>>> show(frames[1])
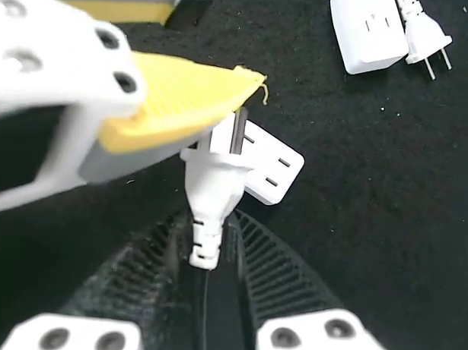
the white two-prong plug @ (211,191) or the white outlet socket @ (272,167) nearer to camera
white two-prong plug
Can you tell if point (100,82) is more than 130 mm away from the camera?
no
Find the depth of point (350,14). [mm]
188
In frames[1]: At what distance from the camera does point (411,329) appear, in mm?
191
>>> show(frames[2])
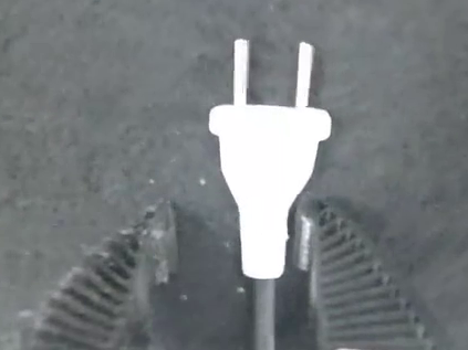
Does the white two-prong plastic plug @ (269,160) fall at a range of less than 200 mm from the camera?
yes
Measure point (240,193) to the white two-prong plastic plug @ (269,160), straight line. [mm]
11
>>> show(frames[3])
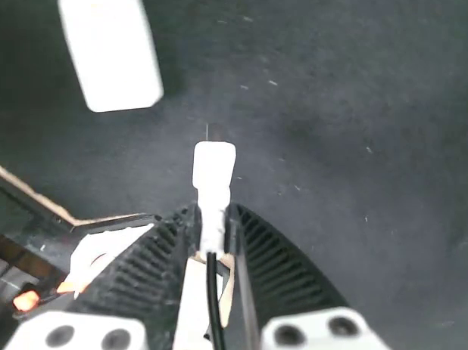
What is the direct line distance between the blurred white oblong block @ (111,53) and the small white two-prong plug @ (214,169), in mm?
62
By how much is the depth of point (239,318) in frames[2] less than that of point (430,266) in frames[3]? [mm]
86
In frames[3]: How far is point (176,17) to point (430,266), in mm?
203
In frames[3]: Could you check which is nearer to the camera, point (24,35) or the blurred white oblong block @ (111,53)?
blurred white oblong block @ (111,53)
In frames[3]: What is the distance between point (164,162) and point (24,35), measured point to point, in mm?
88
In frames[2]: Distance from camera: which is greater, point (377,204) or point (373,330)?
point (377,204)
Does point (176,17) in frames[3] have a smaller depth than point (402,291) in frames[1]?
yes
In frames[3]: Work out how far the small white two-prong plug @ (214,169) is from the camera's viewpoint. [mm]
127
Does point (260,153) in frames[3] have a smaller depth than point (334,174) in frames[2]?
no
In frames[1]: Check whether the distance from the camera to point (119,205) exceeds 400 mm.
no
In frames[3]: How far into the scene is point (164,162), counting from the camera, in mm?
188
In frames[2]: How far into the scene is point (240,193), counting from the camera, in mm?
111
